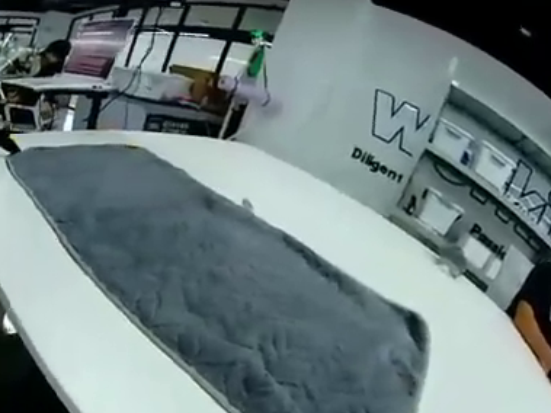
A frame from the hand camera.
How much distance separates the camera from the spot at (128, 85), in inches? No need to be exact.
About 87 in.
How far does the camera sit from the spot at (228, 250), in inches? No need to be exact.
14 in.
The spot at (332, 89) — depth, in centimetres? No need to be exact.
It's about 275 cm away.
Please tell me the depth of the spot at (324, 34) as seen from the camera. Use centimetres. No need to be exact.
265 cm from the camera.
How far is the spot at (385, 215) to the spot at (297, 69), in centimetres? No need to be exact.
It comes to 159 cm.
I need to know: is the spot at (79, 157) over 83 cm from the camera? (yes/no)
no
